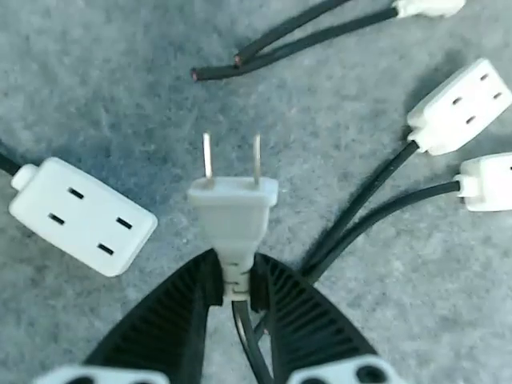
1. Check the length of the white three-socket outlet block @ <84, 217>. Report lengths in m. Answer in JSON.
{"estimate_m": 0.057}
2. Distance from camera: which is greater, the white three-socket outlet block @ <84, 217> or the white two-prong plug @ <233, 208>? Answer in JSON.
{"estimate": "white three-socket outlet block"}
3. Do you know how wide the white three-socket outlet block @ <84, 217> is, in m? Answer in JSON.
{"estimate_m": 0.030}
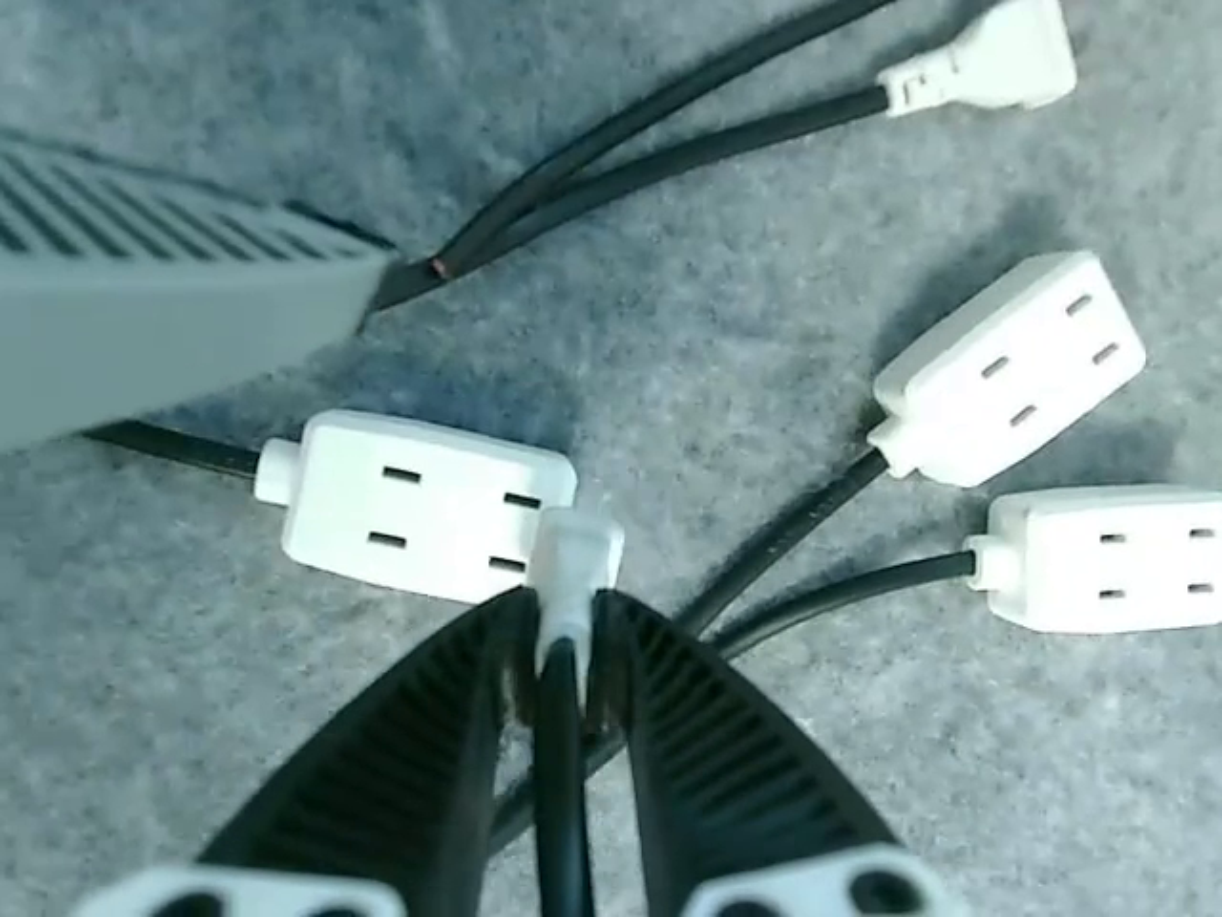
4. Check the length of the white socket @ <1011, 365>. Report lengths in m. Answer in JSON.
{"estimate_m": 0.059}
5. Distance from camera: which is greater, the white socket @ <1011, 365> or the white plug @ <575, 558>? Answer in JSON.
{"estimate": "white socket"}
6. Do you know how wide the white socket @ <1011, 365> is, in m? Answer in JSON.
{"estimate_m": 0.034}
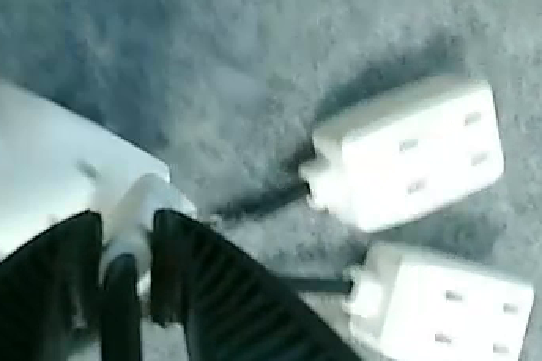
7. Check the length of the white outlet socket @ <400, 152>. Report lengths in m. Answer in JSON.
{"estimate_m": 0.056}
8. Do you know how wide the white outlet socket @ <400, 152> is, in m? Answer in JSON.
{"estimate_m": 0.035}
